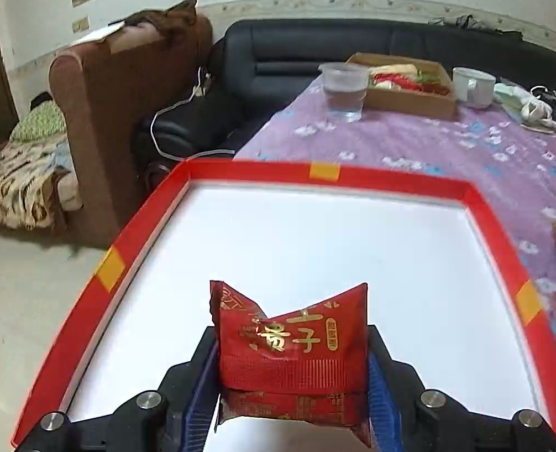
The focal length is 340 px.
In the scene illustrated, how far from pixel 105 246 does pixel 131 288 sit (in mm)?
1414

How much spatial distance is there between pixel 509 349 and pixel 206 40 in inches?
73.78

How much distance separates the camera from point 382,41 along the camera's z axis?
133.5 cm

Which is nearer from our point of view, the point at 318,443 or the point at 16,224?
the point at 318,443

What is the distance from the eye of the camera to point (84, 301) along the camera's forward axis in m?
0.167

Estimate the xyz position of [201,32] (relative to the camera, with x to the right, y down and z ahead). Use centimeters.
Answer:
(-40.5, -101.7, 155.4)

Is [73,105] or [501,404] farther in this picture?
[73,105]

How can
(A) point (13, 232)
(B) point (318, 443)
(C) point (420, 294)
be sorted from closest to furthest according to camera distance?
(B) point (318, 443)
(C) point (420, 294)
(A) point (13, 232)

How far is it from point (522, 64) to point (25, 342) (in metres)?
2.512

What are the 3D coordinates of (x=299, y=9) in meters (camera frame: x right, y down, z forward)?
(0.104, -1.146, 1.542)

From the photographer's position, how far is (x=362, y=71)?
442mm

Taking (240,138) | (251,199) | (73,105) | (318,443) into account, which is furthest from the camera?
(240,138)

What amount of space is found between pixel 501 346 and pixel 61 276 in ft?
5.420

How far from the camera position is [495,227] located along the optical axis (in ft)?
0.721

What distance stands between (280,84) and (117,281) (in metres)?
1.447

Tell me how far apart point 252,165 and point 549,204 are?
0.314 metres

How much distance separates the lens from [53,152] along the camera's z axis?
61.10 inches

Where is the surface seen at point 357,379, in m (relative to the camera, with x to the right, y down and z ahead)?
(0.023, 0.044, 0.089)

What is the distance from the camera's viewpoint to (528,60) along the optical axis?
116.2 cm

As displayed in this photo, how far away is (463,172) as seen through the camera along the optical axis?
0.333m

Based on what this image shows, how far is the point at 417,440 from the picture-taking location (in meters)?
0.061

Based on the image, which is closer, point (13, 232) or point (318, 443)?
point (318, 443)

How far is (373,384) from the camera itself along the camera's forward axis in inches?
3.43
